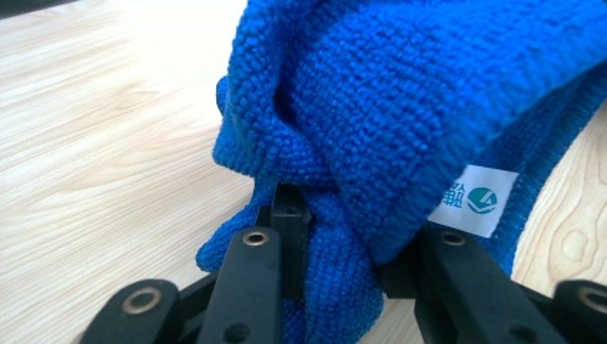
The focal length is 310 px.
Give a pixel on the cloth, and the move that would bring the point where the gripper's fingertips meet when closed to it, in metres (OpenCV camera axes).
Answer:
(401, 101), offset (0.010, -0.021, -0.053)

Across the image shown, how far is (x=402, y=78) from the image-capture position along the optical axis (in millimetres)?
61

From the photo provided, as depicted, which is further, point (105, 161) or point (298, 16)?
point (105, 161)

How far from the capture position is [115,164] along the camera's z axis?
0.663 feet

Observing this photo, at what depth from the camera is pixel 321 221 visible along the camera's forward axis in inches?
3.20

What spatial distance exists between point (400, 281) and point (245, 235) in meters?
0.042

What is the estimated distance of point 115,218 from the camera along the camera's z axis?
0.179 meters

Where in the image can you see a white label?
(474, 201)

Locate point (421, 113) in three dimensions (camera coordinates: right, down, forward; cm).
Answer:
(2.2, -1.1, 5.8)

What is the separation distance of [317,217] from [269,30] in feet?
0.152

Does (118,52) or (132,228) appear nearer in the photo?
(132,228)

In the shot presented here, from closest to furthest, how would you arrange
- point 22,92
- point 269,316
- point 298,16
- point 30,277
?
point 269,316 < point 298,16 < point 30,277 < point 22,92

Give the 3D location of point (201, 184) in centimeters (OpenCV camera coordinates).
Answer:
(-6.5, 0.8, 19.6)

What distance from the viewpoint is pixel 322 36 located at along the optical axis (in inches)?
2.85

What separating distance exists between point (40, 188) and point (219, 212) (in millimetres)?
111

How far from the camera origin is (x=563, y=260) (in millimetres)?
179

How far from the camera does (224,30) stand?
1.003ft

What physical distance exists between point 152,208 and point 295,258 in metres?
0.139

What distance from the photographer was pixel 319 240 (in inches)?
3.12
